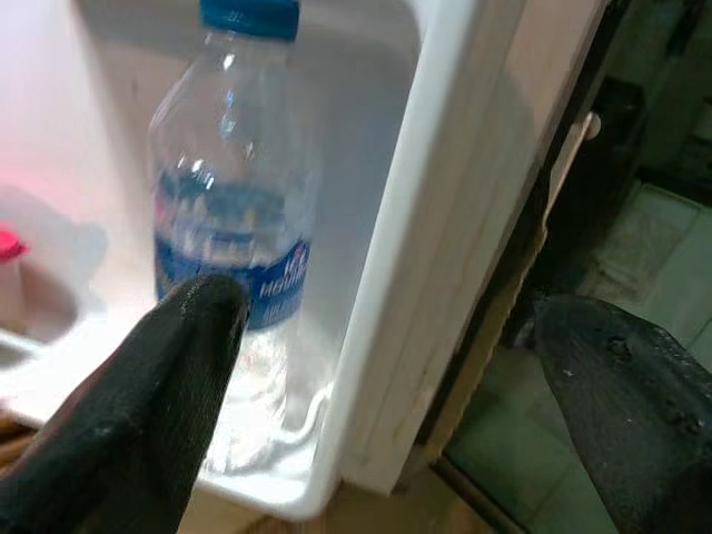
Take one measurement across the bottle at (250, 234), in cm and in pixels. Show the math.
Actual size ≈ 5.8 cm
Edge pixels: (156, 240), (310, 231)
Size in pixels = √((310 - 156)² + (240 - 231)²) = 154 px
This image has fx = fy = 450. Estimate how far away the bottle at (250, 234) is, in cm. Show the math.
Depth = focal length × actual size / size in pixels = 450 × 5.8 / 154 = 16.9 cm
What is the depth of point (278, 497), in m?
0.22
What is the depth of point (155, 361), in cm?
6.4
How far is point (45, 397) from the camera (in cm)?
24.7
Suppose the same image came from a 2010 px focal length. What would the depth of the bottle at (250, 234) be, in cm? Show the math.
Depth = focal length × actual size / size in pixels = 2010 × 5.8 / 154 = 75.7 cm
